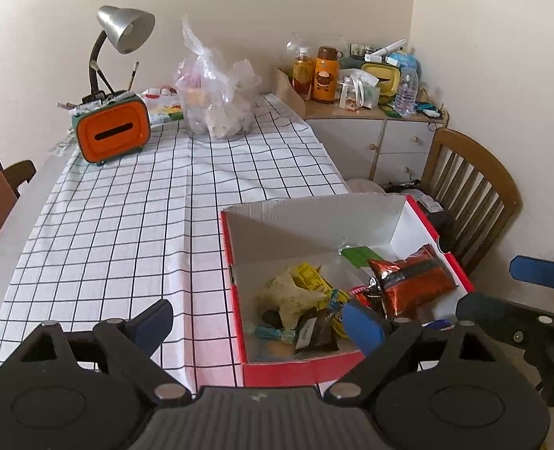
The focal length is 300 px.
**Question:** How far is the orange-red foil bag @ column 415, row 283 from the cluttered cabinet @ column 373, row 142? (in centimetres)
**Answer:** 76.1 cm

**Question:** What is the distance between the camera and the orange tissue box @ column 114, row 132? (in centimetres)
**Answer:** 62.7 cm

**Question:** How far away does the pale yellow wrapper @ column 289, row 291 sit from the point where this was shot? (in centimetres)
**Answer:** 36.1 cm

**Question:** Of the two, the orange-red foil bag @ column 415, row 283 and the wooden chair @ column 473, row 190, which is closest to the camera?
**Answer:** The orange-red foil bag

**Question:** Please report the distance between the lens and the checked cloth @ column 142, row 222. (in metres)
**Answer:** 0.512 m

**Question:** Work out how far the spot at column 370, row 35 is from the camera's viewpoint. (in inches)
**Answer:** 39.8 in

